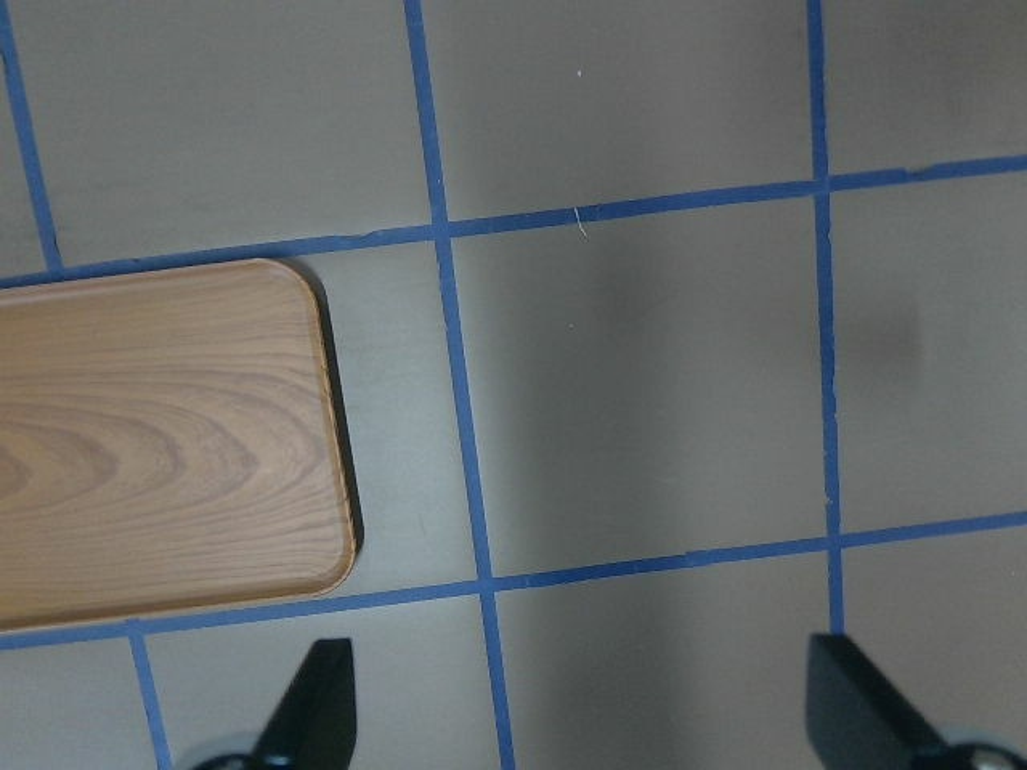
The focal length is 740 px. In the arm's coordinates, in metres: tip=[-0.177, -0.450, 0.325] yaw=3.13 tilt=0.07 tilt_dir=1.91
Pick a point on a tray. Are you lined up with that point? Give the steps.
Tray: at (162, 449)
Where the gripper would land: (525, 391)
Offset right in the picture ≈ -0.237 m
Offset up in the picture ≈ -0.034 m
Picture right, in the arm's axes = (cos(yaw), sin(yaw)) = (cos(3.13), sin(3.13)) = (-1.000, 0.012)
Picture up, in the arm's axes = (-sin(yaw), cos(yaw)) = (-0.012, -1.000)
Move = offset right × picture right + offset up × picture up = -0.237 × (-1.000, 0.012) + (-0.034) × (-0.012, -1.000) = (0.237, 0.031) m
Goal = tip + move = (-0.177, -0.450) + (0.237, 0.031) = (0.060, -0.419) m
Distance to move = √(0.237² + 0.031²) = 0.239 m
Lined up (within 0.02 m)? 0.239 ≥ 0.02, so no
